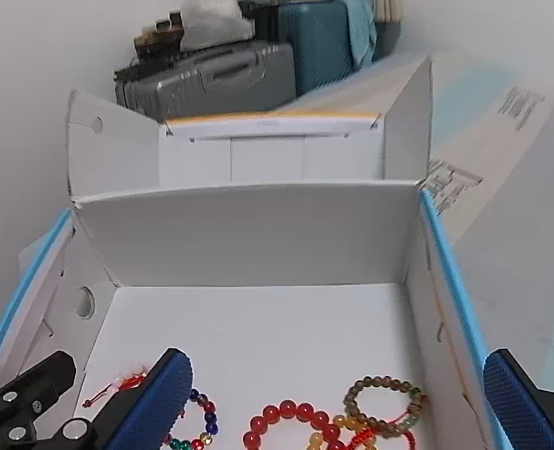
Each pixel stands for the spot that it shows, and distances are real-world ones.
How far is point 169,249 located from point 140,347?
0.102 metres

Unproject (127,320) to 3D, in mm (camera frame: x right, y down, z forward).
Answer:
(-164, 97, 357)

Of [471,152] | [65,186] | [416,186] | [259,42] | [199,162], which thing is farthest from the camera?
[259,42]

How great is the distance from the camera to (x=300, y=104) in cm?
85.7

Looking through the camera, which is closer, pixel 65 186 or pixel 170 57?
pixel 170 57

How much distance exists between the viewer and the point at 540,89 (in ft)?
2.768

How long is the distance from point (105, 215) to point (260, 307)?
181 millimetres

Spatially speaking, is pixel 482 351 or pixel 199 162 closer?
pixel 482 351

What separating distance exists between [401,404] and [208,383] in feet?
0.539

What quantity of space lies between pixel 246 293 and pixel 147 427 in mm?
291

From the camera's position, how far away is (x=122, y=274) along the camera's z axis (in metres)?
0.380

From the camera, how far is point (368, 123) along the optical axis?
0.506m

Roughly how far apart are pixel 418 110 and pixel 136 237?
0.985 ft

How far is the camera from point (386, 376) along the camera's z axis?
0.877 ft

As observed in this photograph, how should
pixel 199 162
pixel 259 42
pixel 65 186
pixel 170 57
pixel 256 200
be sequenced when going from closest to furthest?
pixel 256 200
pixel 199 162
pixel 170 57
pixel 65 186
pixel 259 42

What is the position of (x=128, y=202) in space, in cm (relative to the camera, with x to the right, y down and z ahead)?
(-14.0, -2.2, 32.1)

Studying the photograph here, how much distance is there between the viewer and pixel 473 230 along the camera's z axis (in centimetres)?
42.1

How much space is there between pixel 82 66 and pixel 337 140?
0.729 m

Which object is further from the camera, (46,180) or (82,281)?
(46,180)

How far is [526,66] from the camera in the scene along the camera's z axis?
89.6 centimetres

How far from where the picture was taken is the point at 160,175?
0.548 meters

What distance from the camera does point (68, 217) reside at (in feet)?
1.035

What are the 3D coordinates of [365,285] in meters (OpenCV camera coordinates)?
(0.089, 0.061, 0.356)
